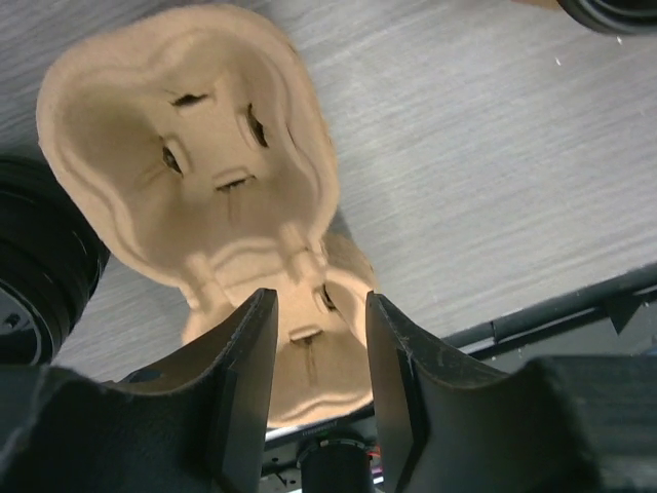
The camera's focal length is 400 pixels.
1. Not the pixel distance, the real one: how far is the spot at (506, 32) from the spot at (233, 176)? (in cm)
16.5
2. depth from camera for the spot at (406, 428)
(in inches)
3.1
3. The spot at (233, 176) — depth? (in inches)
7.9
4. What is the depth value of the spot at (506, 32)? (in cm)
21.5
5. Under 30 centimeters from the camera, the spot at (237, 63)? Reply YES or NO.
YES.
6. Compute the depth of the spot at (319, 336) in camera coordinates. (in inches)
10.1
